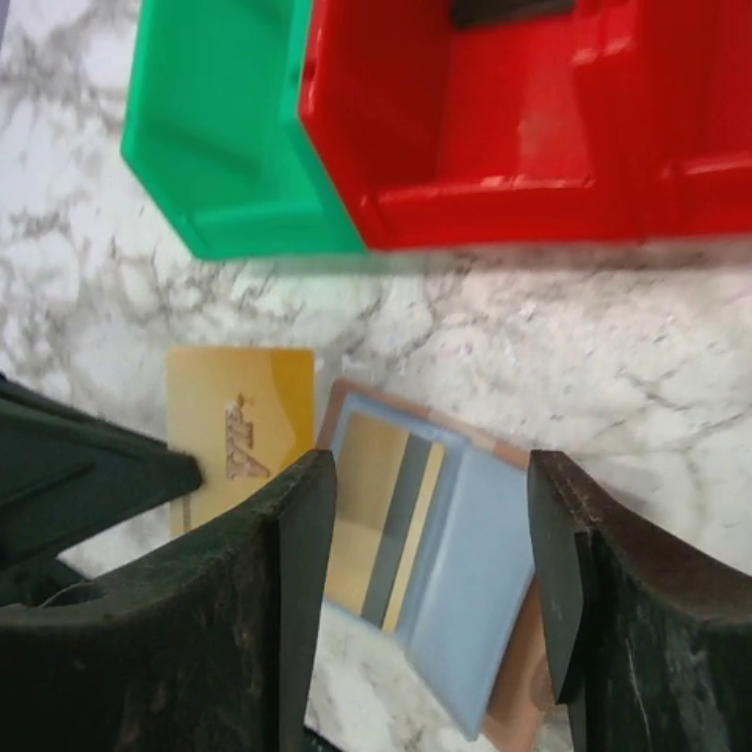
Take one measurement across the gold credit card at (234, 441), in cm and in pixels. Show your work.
True size: about 5.3 cm
Edges: (168, 441), (314, 441)
Size in the image = 314 - 168 = 146 px
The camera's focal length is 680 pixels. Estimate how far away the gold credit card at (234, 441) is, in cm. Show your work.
Distance = focal length * true size / size in the image = 680 * 5.3 / 146 = 24.7 cm
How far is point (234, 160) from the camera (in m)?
0.359
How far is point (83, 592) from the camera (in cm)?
7.5
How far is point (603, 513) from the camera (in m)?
0.104
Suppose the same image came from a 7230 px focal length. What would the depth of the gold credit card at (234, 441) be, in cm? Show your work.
Distance = focal length * true size / size in the image = 7230 * 5.3 / 146 = 262.5 cm
